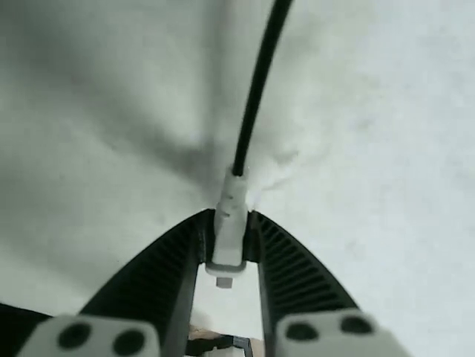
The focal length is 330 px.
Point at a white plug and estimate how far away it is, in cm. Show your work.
Position in the image: (226, 265)
Endpoints: (213, 225), (245, 230)
Size in the image = √((245 - 213)² + (230 - 225)²) = 32 px
Actual size ≈ 1.1 cm
Distance from the camera = focal length × actual size / size in the image = 330 × 1.1 / 32 = 11.3 cm
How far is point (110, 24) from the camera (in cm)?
8.6
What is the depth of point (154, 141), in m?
0.112
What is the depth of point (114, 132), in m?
0.111
